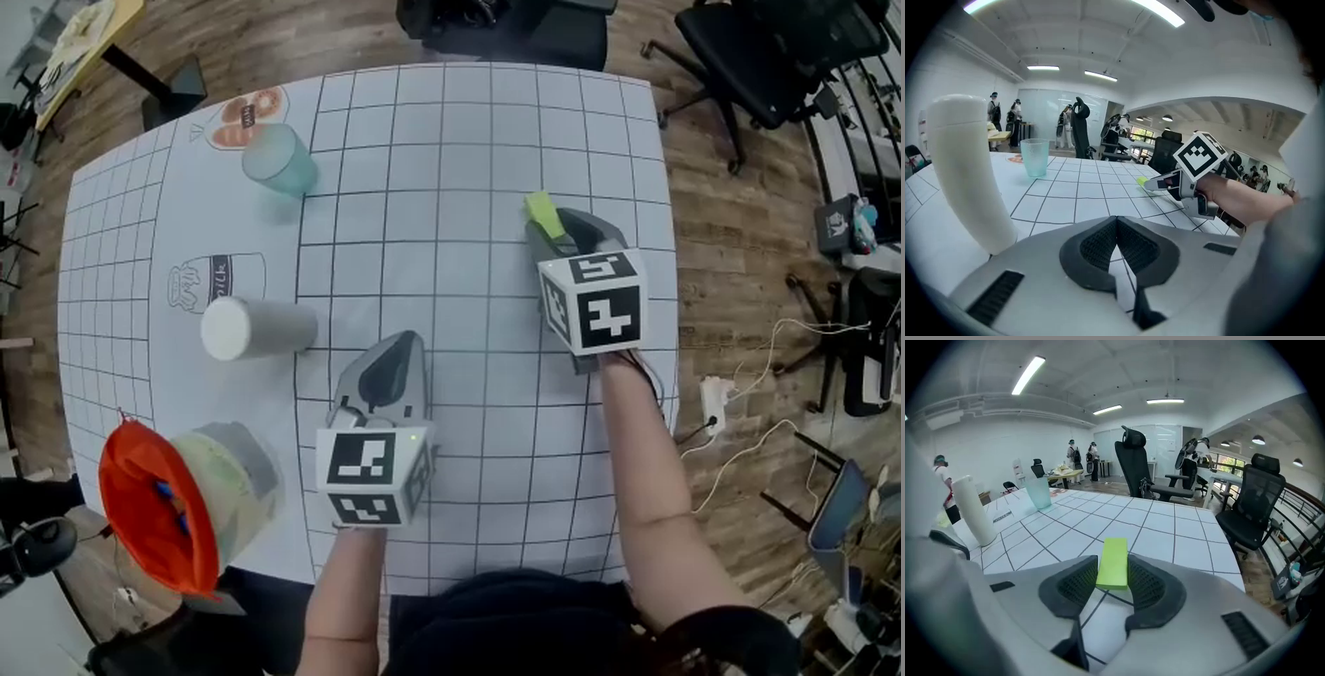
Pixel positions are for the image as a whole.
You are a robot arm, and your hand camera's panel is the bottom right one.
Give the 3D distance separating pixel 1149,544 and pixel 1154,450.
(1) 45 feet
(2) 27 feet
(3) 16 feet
3
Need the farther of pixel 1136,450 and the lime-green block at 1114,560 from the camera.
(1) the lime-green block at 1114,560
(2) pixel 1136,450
2
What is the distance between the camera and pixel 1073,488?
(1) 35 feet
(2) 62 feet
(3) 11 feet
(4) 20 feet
3
